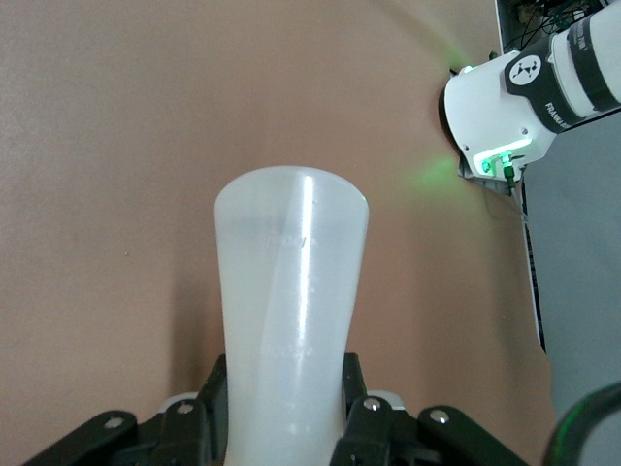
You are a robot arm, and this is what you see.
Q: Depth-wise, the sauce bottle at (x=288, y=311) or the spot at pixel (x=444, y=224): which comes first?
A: The sauce bottle at (x=288, y=311)
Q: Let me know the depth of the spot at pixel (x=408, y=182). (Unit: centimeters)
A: About 47.3 cm
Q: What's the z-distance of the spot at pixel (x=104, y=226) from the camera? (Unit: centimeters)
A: About 25.1 cm
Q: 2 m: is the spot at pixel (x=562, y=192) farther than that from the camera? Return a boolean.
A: False
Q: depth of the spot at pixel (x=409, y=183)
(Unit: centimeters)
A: About 47.4 cm
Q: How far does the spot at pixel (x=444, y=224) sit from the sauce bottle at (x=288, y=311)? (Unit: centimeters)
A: About 41.8 cm
